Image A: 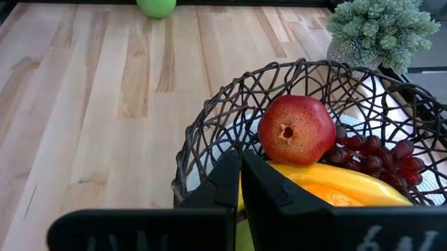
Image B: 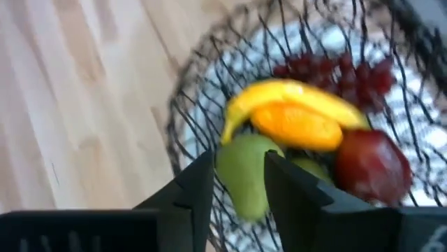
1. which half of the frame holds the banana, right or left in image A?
right
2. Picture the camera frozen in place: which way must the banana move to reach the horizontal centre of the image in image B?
left
